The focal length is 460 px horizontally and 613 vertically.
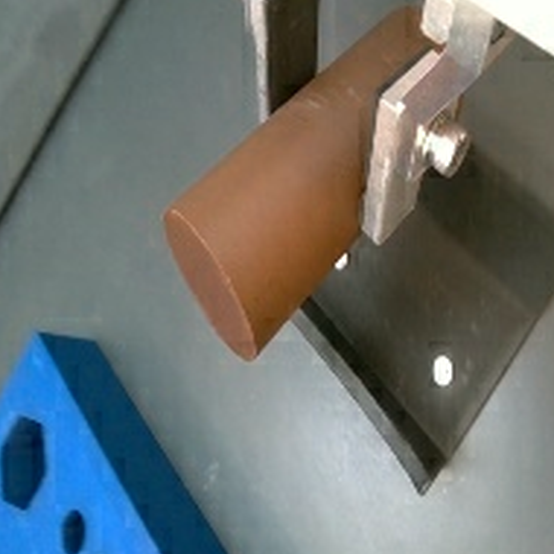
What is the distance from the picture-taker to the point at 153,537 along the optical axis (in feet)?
0.81

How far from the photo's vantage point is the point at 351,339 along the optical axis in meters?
0.26

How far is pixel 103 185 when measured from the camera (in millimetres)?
374

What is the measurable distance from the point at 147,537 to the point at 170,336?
0.343 feet

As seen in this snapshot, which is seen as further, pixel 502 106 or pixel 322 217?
pixel 502 106

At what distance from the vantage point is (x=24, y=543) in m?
0.28

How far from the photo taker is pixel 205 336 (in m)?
0.31

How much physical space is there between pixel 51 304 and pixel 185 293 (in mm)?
131

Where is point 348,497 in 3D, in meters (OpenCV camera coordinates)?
(0.040, 0.092, 0.257)

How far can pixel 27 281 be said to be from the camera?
39.5 centimetres

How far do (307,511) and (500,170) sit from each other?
0.572 ft

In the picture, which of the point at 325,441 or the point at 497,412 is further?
the point at 325,441

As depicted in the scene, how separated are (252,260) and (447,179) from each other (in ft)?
0.51

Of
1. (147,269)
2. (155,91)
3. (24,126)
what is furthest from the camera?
(24,126)

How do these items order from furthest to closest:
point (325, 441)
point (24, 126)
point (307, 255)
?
point (24, 126) > point (325, 441) > point (307, 255)

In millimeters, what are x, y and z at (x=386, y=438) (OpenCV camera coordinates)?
(46, 51, 192)

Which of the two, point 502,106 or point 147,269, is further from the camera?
point 147,269

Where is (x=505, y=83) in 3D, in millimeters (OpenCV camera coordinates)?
(132, -84, 251)

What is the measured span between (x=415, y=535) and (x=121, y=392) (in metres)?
0.21

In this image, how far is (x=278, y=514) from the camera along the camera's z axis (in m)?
0.27

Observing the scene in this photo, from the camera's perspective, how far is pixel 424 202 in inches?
9.89

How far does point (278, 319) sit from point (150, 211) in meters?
0.25

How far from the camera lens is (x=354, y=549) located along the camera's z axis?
25.1 cm
